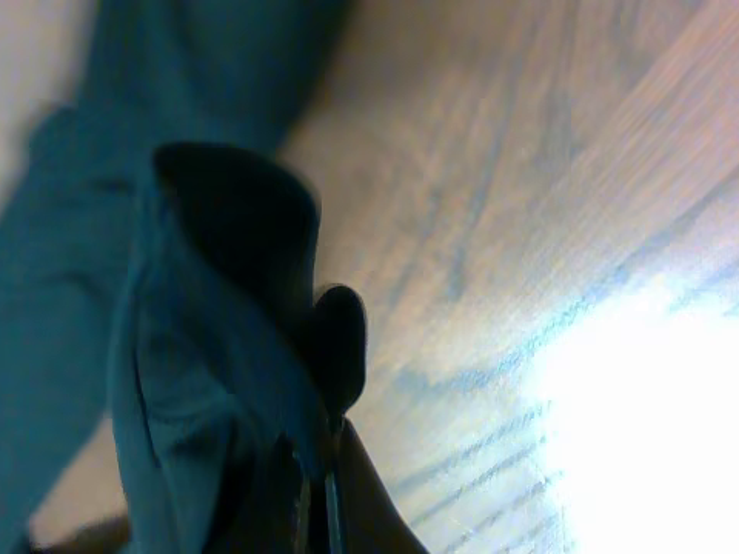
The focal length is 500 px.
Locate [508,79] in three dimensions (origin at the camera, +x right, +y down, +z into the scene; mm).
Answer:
(55, -79, 205)

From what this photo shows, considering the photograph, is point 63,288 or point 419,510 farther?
point 63,288

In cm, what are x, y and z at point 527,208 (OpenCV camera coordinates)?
(6.4, -2.8, 21.3)

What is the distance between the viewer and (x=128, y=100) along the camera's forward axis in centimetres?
25.7

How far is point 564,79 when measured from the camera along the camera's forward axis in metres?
0.200

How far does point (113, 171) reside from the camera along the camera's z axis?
10.59 inches

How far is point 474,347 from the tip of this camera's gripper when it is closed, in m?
0.149

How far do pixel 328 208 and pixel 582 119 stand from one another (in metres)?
0.112

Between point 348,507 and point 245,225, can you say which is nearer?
point 348,507

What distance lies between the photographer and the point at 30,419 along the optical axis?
1.089 feet

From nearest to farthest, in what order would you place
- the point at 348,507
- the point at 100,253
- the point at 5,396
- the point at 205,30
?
1. the point at 348,507
2. the point at 205,30
3. the point at 100,253
4. the point at 5,396

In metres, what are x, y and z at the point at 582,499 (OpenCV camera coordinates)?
(0.094, 0.099, 0.232)

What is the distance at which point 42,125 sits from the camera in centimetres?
27.8

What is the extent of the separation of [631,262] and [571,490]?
0.106 m

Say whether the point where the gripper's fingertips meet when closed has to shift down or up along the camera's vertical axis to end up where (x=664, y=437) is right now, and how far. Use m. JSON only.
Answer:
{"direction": "down", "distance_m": 0.032}

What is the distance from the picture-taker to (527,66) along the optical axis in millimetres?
202

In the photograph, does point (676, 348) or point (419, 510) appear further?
point (419, 510)

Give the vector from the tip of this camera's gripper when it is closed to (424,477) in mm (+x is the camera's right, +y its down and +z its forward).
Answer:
(36, 66, 159)

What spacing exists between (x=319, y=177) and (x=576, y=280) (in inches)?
4.76

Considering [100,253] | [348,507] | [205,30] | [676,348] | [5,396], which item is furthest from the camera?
[5,396]

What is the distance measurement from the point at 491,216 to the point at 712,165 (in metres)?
0.078

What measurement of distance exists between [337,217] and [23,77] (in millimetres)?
213

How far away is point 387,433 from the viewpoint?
0.833ft

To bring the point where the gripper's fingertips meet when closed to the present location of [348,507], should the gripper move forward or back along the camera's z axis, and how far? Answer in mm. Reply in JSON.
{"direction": "back", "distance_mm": 32}

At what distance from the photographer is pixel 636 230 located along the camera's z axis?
0.670 ft

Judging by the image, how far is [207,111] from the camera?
9.64 inches

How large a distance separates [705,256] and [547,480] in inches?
4.57
